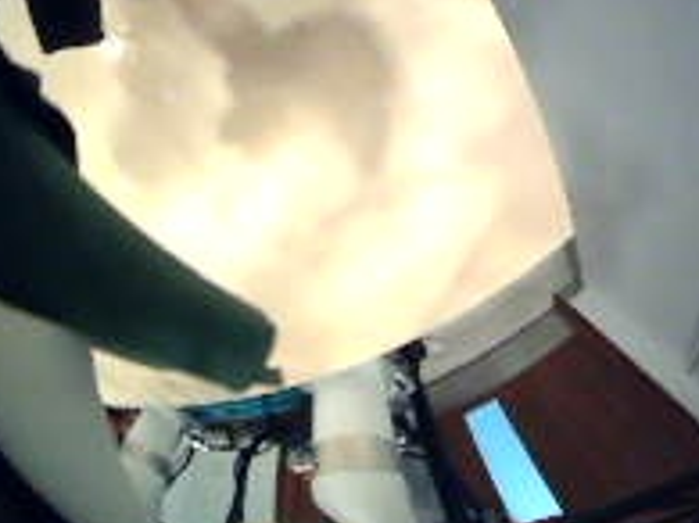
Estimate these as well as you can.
Checking: how far is the spot at <543, 66> from my camera right now? Round it. Don't use digits.
Answer: twenty-one centimetres
How far is the spot at <550, 345> from where the picture was taken? Round it. Don't use digits.
Answer: one hundred forty-five centimetres
Quick check: how far is the spot at <249, 145> from the spot at <553, 345>? Round it. Don't use digits.
Answer: one hundred eighty-nine centimetres
